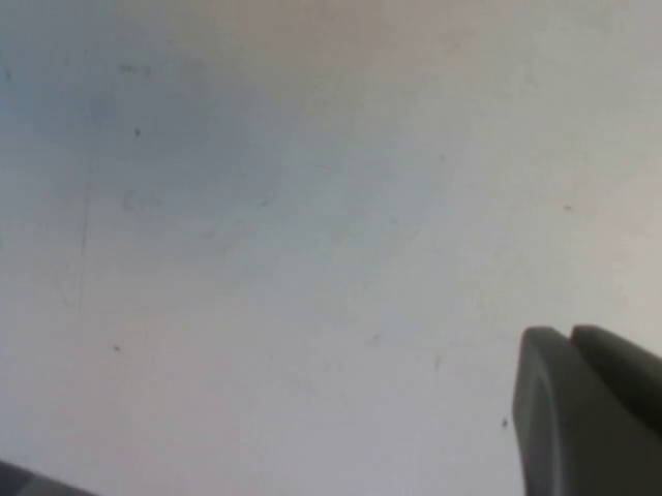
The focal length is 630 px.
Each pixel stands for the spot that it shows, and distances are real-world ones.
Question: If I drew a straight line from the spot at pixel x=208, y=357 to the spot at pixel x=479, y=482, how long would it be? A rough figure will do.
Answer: 13 centimetres

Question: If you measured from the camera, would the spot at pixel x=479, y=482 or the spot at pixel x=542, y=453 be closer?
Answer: the spot at pixel x=542, y=453

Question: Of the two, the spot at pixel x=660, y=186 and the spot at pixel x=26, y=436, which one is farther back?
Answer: the spot at pixel x=26, y=436

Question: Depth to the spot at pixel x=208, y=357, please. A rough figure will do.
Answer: 27 centimetres

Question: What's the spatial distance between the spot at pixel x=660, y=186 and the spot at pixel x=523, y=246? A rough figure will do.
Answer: 6 centimetres

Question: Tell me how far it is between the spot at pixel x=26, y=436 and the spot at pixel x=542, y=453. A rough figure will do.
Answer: 26 centimetres

